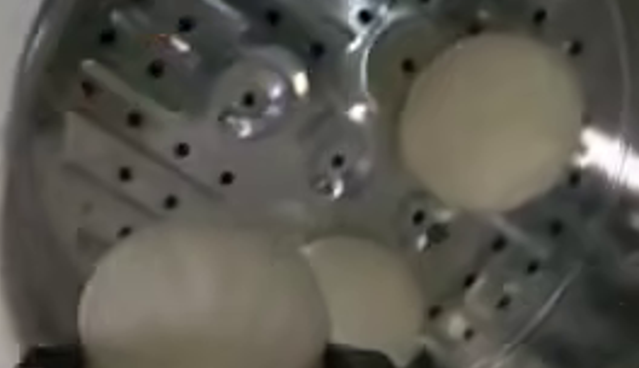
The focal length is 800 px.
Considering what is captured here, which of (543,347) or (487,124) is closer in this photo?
(487,124)

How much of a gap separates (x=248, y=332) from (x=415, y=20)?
0.190 m

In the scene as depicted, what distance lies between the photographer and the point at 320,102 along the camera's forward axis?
1.186 feet

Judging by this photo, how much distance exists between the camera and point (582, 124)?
36.5 cm

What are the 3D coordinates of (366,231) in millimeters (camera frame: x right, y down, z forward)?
(20, 22, 388)

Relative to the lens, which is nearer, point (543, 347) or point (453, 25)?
point (453, 25)

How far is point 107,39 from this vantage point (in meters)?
0.322

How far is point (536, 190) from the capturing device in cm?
36.4

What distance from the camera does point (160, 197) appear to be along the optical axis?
35.2cm

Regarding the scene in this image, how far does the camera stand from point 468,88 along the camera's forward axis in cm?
34.9

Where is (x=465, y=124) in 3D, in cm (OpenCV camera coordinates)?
(5.8, -2.5, 35.0)

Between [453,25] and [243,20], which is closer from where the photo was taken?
[243,20]

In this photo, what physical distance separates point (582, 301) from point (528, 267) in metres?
0.028

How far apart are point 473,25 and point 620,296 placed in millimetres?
140

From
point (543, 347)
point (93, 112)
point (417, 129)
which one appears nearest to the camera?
point (93, 112)

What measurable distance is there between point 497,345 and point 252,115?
0.174m

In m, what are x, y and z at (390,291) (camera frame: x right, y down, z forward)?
(0.029, 0.046, 0.358)

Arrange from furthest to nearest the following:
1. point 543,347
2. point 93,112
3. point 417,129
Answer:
point 543,347 → point 417,129 → point 93,112

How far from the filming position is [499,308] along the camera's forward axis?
1.373ft

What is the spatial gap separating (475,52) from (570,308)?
0.456 ft

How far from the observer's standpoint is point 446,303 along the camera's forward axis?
0.411 meters

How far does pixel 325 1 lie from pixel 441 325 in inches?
6.74

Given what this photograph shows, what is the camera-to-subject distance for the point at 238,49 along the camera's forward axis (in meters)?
0.342
